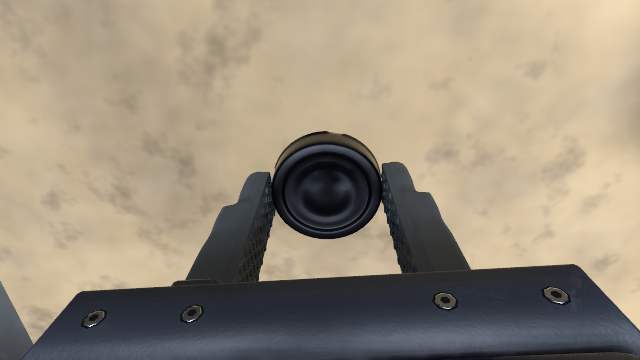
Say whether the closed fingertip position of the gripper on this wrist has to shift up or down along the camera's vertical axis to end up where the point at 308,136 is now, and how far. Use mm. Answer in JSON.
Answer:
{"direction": "up", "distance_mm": 22}

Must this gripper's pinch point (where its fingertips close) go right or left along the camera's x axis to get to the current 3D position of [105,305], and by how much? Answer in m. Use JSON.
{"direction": "left", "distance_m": 0.049}

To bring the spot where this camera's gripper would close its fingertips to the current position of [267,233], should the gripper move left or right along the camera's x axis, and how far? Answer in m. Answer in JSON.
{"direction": "left", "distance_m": 0.025}

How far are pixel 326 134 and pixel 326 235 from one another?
4.7 cm

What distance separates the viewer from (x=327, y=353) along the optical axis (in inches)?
2.36

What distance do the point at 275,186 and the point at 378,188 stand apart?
4.5 centimetres

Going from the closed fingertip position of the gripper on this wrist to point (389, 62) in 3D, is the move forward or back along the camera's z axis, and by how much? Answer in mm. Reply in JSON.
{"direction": "forward", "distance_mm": 80}

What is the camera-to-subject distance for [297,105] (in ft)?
0.851

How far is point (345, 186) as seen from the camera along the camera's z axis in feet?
0.499

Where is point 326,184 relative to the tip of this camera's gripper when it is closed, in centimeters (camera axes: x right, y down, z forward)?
(0.0, -0.1, -1.3)

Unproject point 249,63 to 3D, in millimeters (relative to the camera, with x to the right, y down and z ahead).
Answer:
(-50, -82, 246)

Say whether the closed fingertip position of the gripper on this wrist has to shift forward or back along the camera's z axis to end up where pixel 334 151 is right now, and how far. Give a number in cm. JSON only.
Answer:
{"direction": "back", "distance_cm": 2.0}

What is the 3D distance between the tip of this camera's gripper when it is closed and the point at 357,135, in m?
0.114

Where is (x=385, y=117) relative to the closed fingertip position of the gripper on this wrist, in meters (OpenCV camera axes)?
(0.046, -0.050, 0.098)

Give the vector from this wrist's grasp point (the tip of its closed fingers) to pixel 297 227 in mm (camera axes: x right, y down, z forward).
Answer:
(-14, 19, -3)

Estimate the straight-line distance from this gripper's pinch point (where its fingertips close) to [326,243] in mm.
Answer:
162

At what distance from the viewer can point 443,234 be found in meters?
0.106

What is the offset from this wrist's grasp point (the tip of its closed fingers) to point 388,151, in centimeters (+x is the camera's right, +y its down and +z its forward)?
(5.1, -2.5, 11.1)

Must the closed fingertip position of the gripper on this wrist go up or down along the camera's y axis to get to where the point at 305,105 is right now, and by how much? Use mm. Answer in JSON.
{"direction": "up", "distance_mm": 58}

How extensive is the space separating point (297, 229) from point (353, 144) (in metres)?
0.047
